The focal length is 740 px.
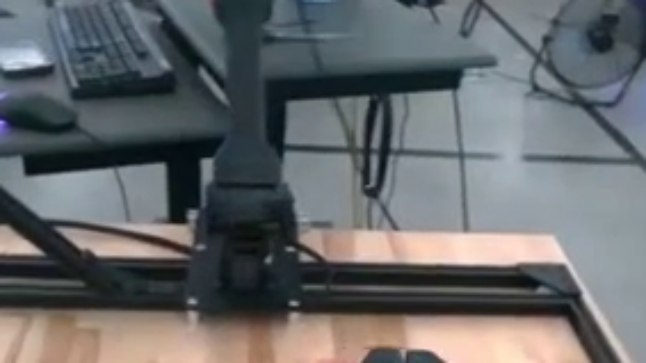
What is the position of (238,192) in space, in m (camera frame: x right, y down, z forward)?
(-0.085, 0.013, 0.750)

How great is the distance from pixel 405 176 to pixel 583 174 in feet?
2.805

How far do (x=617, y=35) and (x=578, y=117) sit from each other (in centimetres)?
70.7

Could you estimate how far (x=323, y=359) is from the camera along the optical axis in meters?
0.736

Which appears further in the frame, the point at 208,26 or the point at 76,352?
the point at 208,26

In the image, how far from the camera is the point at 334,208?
2.739m

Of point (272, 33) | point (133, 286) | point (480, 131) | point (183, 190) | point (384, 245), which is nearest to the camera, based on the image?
point (133, 286)

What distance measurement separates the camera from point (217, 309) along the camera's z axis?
784 millimetres

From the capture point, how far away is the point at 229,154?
0.753 metres

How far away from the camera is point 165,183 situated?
111.4 centimetres

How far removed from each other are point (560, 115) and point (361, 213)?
2.533m

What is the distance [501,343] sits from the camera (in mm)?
779

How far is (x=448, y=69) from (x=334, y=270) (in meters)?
0.498

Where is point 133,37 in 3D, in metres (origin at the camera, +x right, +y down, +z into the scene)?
(-0.326, -0.245, 1.310)

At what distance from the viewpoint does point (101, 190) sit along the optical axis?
103.3cm

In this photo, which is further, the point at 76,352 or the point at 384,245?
the point at 384,245

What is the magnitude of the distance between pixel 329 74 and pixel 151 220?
1.118 feet

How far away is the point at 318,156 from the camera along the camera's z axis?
123.85 inches

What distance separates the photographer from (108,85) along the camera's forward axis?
114.1 cm

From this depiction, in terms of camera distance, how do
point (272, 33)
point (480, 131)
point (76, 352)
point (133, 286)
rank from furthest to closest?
point (480, 131)
point (272, 33)
point (133, 286)
point (76, 352)

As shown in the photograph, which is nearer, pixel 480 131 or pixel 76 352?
pixel 76 352

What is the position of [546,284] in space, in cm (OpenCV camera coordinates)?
(26.3, 12.1, 85.9)

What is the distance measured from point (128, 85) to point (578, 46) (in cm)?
380.0
